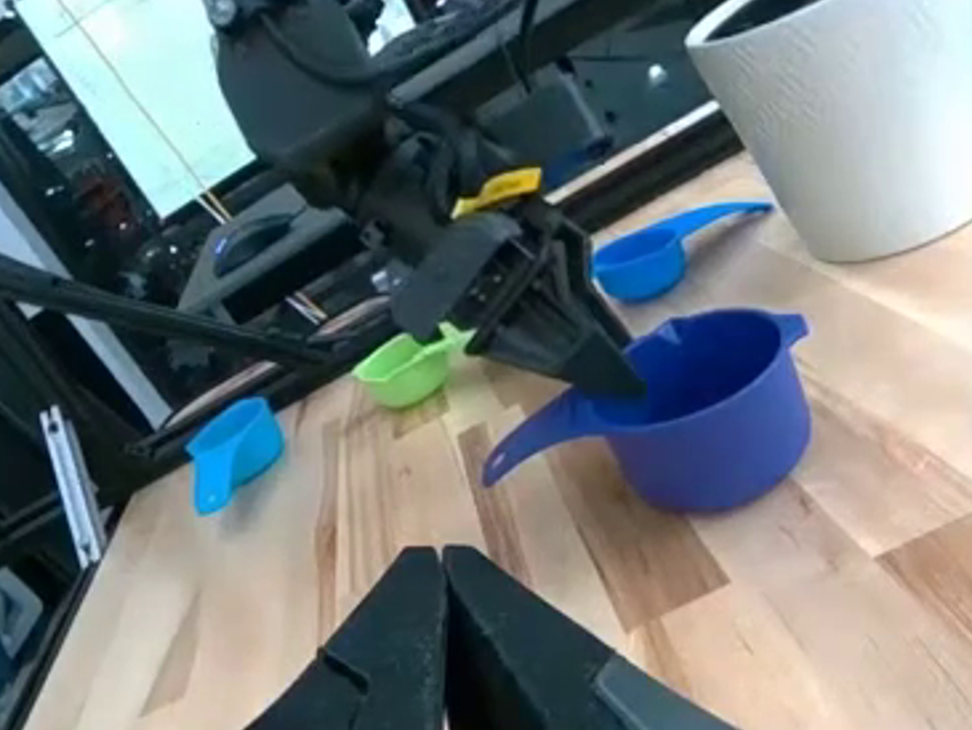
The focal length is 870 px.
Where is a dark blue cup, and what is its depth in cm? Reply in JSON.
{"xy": [707, 440], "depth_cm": 33.6}
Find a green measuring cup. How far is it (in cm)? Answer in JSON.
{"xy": [406, 368], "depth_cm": 60.8}
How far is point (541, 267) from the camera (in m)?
0.359
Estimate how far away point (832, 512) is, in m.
0.326
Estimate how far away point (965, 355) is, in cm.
35.7
